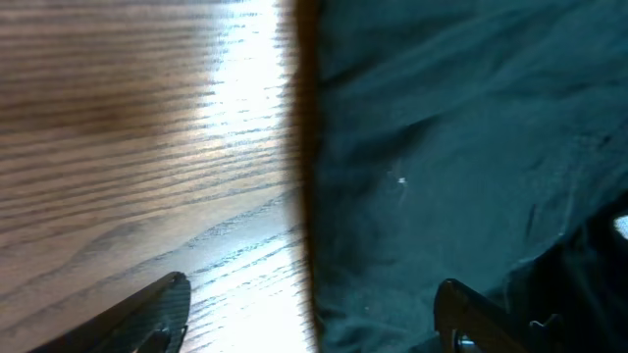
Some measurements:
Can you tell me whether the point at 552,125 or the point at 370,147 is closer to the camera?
the point at 370,147

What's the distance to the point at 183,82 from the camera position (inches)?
5.1in

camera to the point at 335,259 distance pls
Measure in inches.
7.0in

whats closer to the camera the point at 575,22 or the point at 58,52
the point at 58,52

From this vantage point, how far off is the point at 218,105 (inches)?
5.3in

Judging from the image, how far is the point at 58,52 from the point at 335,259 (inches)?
5.9in

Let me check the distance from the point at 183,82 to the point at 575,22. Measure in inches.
8.4in

